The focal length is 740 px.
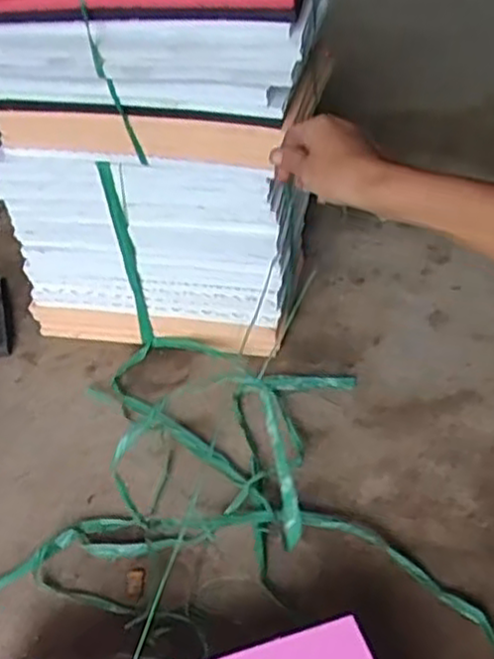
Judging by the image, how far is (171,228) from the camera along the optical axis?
2.421 ft

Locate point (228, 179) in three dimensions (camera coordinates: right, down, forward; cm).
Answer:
(-1.7, -13.7, 67.8)

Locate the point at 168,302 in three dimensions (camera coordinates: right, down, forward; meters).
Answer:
(-0.086, -0.030, 0.804)

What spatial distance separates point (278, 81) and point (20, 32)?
212 millimetres

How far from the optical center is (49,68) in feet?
1.986

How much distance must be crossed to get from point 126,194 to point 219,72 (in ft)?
0.618

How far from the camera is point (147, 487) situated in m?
0.702

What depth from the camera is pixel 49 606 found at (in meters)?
0.620

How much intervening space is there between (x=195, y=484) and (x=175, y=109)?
33.6 cm

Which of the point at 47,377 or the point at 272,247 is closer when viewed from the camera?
the point at 272,247

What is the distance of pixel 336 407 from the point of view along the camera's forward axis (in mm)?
760

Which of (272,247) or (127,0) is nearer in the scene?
(127,0)

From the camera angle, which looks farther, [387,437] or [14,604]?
[387,437]

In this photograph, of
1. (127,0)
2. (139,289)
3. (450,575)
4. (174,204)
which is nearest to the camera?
(127,0)

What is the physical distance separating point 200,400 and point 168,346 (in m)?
0.103

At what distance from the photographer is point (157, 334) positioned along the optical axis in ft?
2.718

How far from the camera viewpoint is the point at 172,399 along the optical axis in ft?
2.497

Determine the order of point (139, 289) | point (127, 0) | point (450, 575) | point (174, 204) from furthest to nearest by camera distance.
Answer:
point (139, 289), point (174, 204), point (450, 575), point (127, 0)

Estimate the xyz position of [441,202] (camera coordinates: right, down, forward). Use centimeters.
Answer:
(11.6, -7.6, 45.1)

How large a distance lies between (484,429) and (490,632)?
19.9 centimetres

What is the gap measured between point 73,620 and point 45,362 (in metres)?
0.324

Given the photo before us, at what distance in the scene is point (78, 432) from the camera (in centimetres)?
76.4

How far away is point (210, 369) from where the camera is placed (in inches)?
31.52
